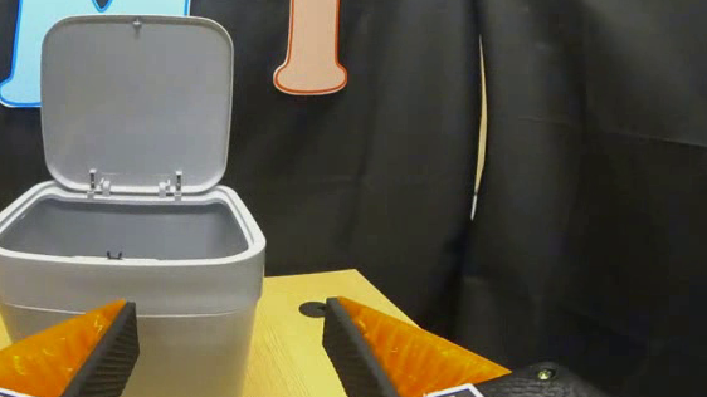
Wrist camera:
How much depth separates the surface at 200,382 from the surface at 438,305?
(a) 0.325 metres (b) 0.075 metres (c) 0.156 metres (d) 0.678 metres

d

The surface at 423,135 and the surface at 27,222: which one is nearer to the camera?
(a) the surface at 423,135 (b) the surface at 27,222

b

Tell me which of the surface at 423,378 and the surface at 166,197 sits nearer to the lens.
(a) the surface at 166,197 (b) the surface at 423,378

b

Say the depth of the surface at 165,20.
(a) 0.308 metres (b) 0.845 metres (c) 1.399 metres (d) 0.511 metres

a

